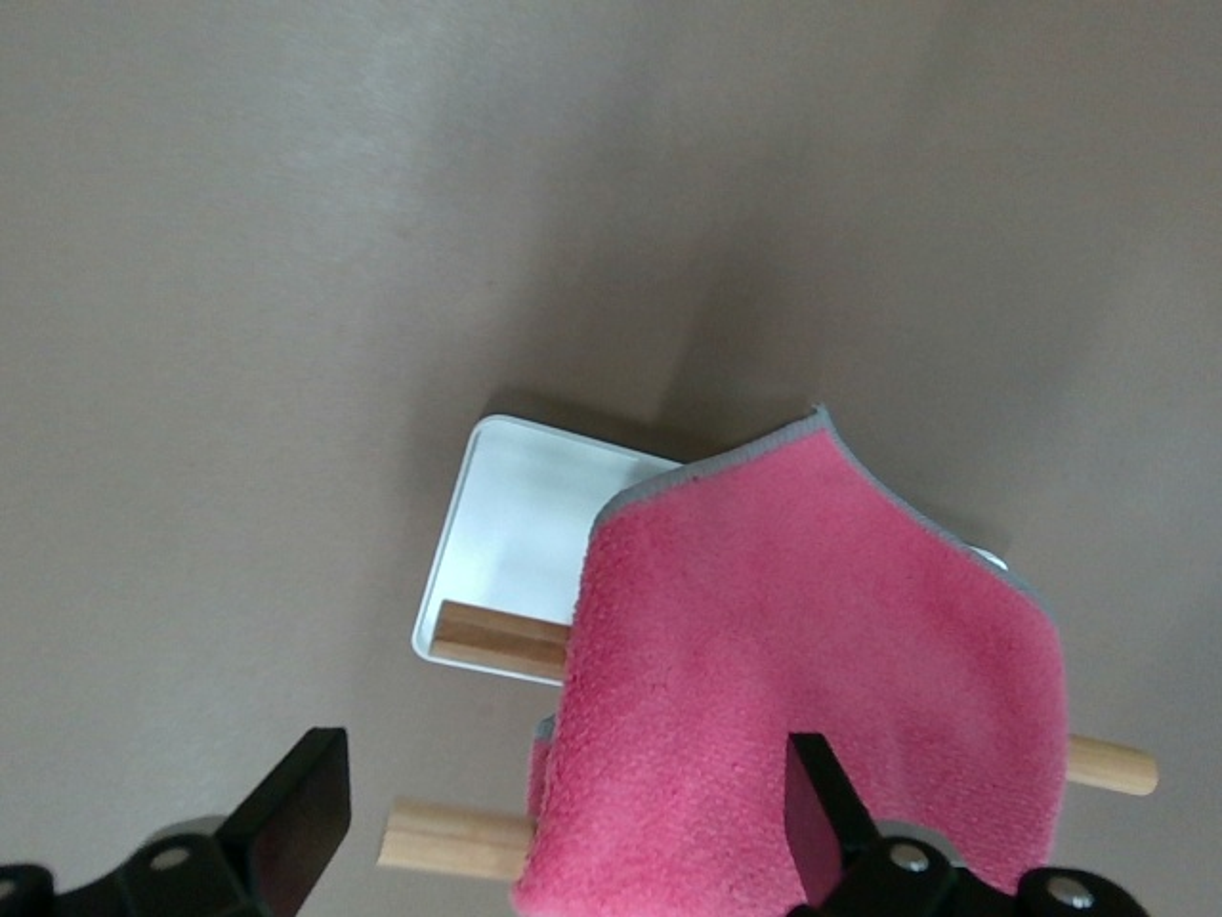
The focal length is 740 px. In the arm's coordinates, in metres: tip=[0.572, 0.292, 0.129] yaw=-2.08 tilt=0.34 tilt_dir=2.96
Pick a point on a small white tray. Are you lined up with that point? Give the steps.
Small white tray: pixel (531, 488)
Spot straight below the gripper: (565, 690)
Offset right in the image ≈ -0.006 m
Offset up in the image ≈ 0.003 m
Image right, in the arm's axes = (cos(yaw), sin(yaw)) = (cos(-2.08), sin(-2.08)) = (-0.487, -0.873)
Image up, in the arm's axes = (-sin(yaw), cos(yaw)) = (0.873, -0.487)
Move = offset right * image right + offset up * image up = -0.006 * (-0.487, -0.873) + 0.003 * (0.873, -0.487) = (0.006, 0.004) m
New position = tip + move = (0.572, 0.292) + (0.006, 0.004) = (0.578, 0.296) m
Length of the move = sqrt(0.006^2 + 0.004^2) = 0.007 m
Lined up (within 0.02 m)? 0.007 < 0.02, so yes
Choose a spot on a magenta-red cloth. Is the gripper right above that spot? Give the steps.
Magenta-red cloth: pixel (770, 597)
Spot straight below the gripper: (565, 690)
Offset right in the image ≈ 0.062 m
Offset up in the image ≈ -0.002 m
Image right, in the arm's axes = (cos(yaw), sin(yaw)) = (cos(-2.08), sin(-2.08)) = (-0.487, -0.873)
Image up, in the arm's axes = (-sin(yaw), cos(yaw)) = (0.873, -0.487)
Move = offset right * image right + offset up * image up = 0.062 * (-0.487, -0.873) + (-0.002) * (0.873, -0.487) = (-0.032, -0.053) m
New position = tip + move = (0.572, 0.292) + (-0.032, -0.053) = (0.540, 0.239) m
Length of the move = sqrt((-0.032)^2 + (-0.053)^2) = 0.062 m
Lined up (within 0.02 m)? 0.062 >= 0.02, so no
